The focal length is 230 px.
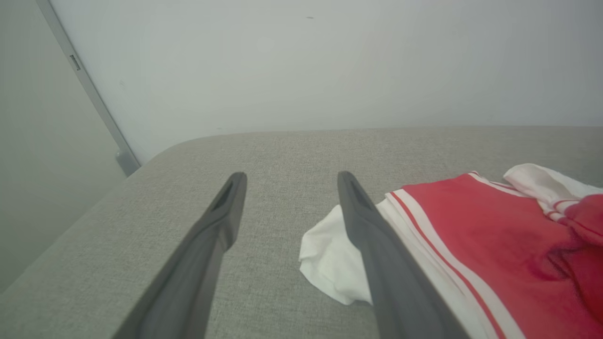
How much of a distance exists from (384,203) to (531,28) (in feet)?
1.505

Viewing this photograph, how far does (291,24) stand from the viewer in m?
0.450

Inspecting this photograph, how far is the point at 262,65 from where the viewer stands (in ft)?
1.655

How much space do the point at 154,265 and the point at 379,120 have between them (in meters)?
0.485

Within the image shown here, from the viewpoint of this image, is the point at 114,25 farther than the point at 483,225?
Yes

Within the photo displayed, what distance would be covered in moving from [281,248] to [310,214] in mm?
43

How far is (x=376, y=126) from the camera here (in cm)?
53.3

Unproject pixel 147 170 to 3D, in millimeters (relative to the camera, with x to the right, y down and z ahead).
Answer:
(-239, 13, 360)

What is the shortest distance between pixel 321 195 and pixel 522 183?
0.619 ft

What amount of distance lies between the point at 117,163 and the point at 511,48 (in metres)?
1.011

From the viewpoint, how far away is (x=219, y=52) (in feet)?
1.661

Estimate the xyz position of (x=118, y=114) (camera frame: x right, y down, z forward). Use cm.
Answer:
(-52.8, -13.9, 66.0)

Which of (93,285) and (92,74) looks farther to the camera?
(92,74)

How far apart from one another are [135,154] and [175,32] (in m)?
0.441

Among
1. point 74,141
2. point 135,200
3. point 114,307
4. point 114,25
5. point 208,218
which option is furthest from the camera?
point 74,141

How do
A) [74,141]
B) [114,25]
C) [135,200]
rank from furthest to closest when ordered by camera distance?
[74,141], [114,25], [135,200]

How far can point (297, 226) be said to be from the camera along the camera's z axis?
0.694 ft

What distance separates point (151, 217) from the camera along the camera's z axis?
0.255 metres

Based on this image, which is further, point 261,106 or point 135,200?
point 261,106

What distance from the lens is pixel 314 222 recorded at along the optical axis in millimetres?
213

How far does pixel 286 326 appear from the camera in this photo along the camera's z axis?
5.77 inches

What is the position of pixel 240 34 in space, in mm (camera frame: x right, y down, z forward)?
(-123, -267, 477)

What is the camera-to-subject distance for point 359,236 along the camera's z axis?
0.252 ft
